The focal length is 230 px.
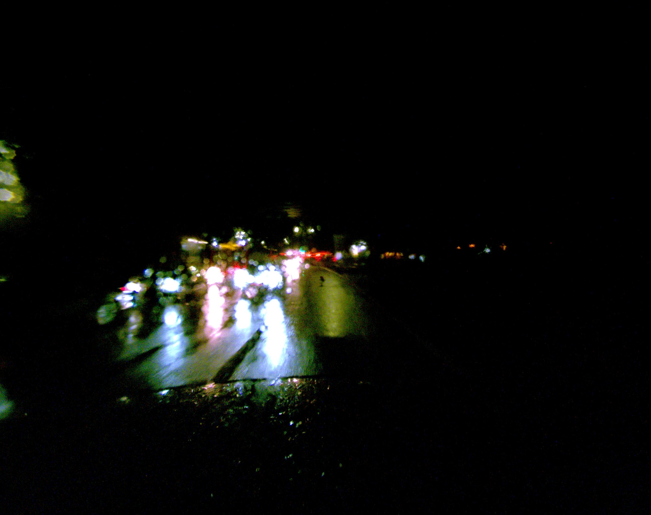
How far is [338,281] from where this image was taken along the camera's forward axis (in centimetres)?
1601

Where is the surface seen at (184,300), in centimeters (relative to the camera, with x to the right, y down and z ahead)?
(-626, 179, 1009)

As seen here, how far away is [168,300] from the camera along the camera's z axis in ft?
29.3

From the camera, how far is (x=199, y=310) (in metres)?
7.97

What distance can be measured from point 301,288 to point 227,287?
18.9 ft

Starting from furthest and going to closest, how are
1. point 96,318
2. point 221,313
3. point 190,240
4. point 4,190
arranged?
point 190,240 > point 4,190 > point 221,313 > point 96,318

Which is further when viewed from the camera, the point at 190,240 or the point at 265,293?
the point at 190,240

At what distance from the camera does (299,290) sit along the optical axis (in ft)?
40.8

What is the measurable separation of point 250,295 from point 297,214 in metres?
8.83

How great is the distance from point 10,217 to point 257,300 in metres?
9.49

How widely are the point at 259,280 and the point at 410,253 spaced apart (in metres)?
61.7

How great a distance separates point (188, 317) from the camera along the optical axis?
23.5 ft

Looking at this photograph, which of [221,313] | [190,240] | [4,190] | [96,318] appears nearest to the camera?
[96,318]

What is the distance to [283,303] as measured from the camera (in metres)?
8.68

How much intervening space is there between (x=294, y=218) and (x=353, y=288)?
9.82 metres

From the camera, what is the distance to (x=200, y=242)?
21213mm

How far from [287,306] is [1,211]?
35.9ft

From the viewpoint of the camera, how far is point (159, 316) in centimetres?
736

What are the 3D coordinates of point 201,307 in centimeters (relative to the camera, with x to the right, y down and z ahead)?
(-476, 178, 866)

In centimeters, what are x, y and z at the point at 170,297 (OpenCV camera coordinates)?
(-615, 148, 898)

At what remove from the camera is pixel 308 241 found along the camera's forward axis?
67.3 m

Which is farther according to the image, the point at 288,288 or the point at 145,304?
the point at 288,288

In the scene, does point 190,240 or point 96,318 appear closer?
point 96,318
